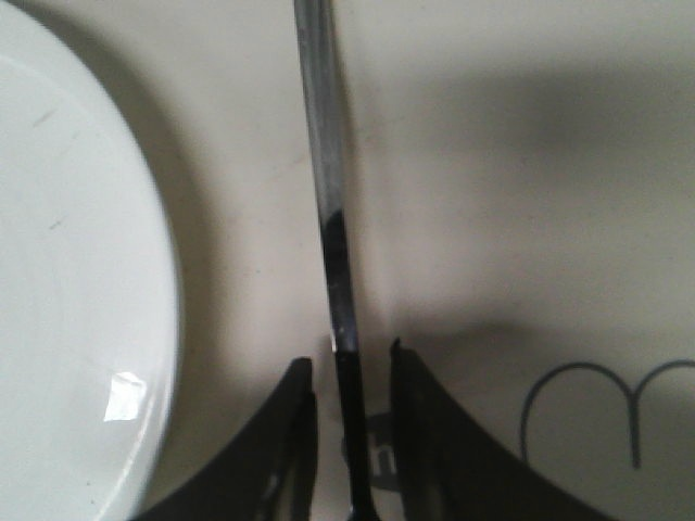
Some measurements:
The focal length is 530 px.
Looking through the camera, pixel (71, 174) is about 0.145 metres away.
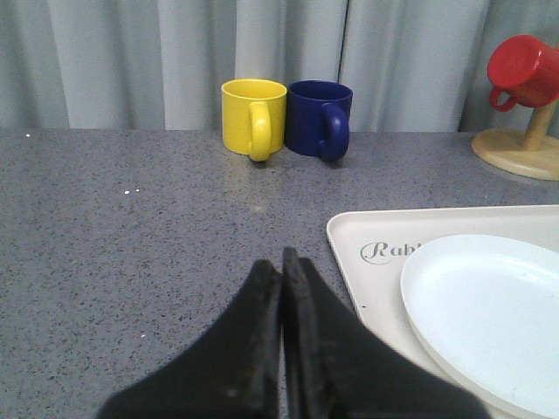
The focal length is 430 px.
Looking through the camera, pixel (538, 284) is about 0.374 metres away.
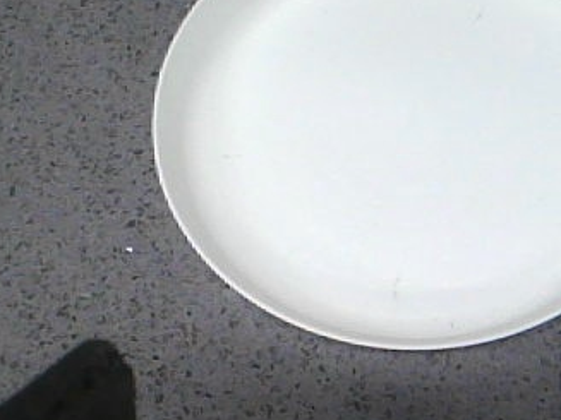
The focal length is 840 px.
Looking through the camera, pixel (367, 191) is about 0.301 metres away.
